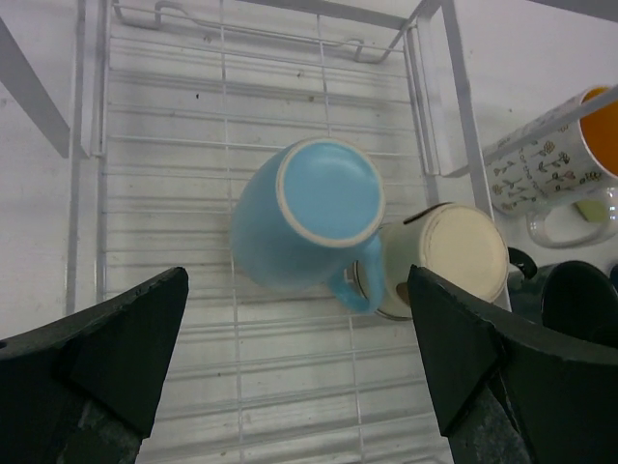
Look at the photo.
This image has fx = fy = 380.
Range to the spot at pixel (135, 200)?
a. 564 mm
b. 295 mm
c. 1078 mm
b.

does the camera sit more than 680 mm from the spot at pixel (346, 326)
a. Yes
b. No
b.

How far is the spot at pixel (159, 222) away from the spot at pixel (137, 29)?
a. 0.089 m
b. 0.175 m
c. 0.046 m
b.

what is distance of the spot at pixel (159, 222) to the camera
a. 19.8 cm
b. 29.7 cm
b.

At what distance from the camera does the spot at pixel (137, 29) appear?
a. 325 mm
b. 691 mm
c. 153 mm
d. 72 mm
a.

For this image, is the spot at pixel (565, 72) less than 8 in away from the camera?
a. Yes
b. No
b.

